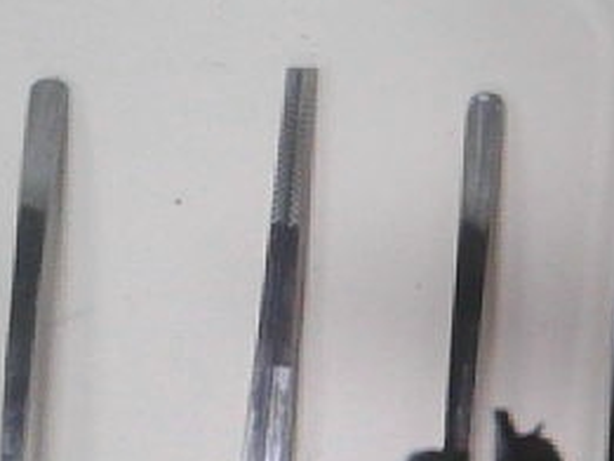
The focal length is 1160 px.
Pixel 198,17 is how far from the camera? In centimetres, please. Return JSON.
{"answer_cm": 30.4}
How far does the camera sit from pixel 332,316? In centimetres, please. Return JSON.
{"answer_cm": 29.3}
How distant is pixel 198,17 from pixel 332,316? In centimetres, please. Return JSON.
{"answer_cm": 8.4}
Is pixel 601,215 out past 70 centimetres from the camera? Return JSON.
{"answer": false}
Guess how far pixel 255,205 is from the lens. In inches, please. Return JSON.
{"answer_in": 11.7}
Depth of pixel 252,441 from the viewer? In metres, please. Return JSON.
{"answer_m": 0.293}
